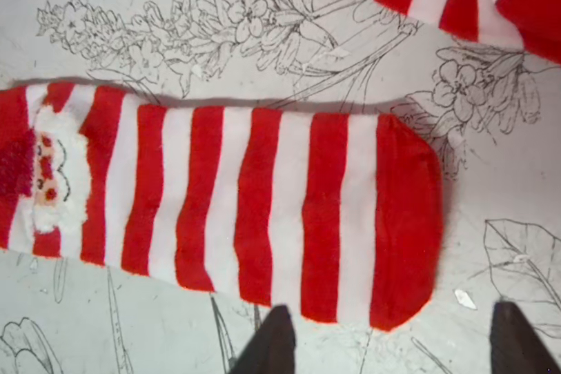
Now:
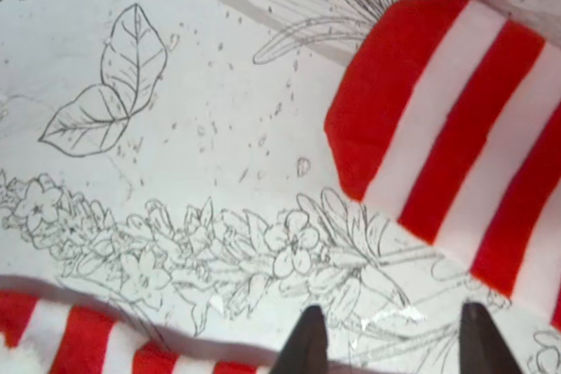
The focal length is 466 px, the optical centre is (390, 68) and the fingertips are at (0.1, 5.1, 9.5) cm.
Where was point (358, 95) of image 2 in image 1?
out of view
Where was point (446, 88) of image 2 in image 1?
out of view
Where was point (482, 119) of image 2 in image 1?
out of view
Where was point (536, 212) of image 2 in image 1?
out of view
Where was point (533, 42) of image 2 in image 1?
out of view
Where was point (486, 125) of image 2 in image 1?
out of view
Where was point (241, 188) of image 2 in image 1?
out of view
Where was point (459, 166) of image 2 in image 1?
out of view
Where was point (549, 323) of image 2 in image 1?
[441, 29]
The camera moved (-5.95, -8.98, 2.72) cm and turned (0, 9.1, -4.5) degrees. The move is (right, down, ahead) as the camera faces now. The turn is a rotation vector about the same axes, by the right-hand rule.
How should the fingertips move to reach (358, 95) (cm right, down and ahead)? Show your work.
Same point in image 1: out of view, so can't triangulate
Estimated depth: about 16.3 cm
Right of the camera = (x - centre x) * depth / focal length = (358 - 390) * 16.3 / 466 = -1.1 cm
Down from the camera = (y - centre y) * depth / focal length = (95 - 68) * 16.3 / 466 = 0.9 cm
Offset = (right, down, depth) - fingertips = (-1.1, 0.9, 16.3) - (0.1, 5.1, 9.5) = (-1.2, -4.2, 6.8) cm
Between the fingers? no
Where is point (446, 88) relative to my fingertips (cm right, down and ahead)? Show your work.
Same point in image 1: out of view, so can't triangulate
Estimated depth: about 15.8 cm
Right of the camera = (x - centre x) * depth / focal length = (446 - 390) * 15.8 / 466 = 1.9 cm
Down from the camera = (y - centre y) * depth / focal length = (88 - 68) * 15.8 / 466 = 0.7 cm
Offset = (right, down, depth) - fingertips = (1.9, 0.7, 15.8) - (0.1, 5.1, 9.5) = (1.8, -4.4, 6.3) cm
Between the fingers? no
